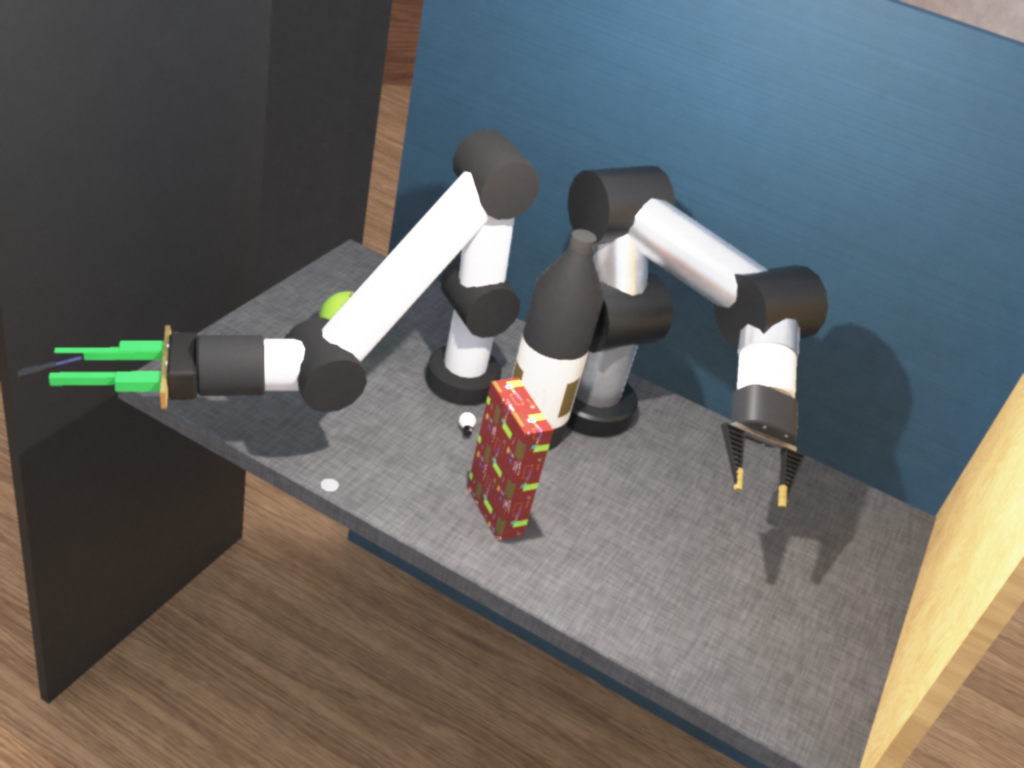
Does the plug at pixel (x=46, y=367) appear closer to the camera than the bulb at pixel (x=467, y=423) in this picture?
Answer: Yep
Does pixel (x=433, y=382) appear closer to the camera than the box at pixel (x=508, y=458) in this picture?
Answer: Nope
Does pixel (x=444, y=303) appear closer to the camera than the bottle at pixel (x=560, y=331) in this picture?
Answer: Nope
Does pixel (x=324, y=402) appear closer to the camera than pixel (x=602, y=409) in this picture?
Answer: Yep
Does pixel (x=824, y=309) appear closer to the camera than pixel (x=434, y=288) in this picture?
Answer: Yep
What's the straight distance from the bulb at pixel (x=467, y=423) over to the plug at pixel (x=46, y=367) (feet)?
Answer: 1.7 feet
